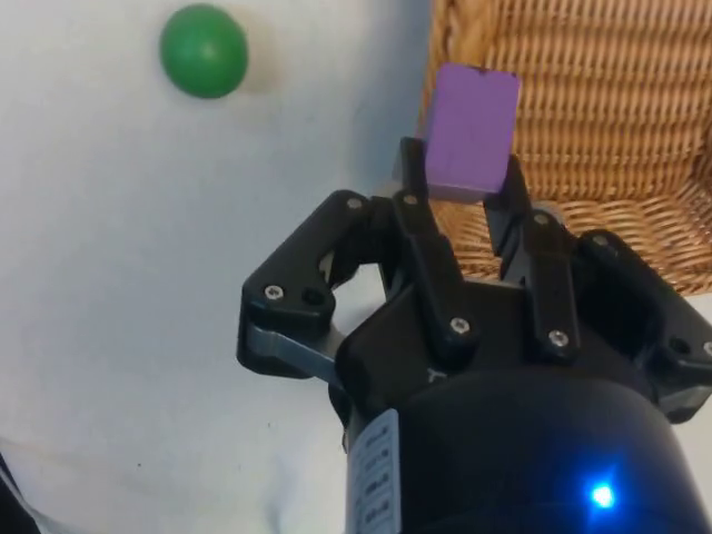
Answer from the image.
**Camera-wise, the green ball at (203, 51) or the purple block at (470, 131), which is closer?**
purple block

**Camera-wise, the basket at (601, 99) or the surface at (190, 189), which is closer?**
basket at (601, 99)

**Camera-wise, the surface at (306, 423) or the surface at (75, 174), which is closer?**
surface at (75, 174)

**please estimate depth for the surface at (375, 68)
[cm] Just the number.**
36.6

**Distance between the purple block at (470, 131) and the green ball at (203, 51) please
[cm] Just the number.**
16.9

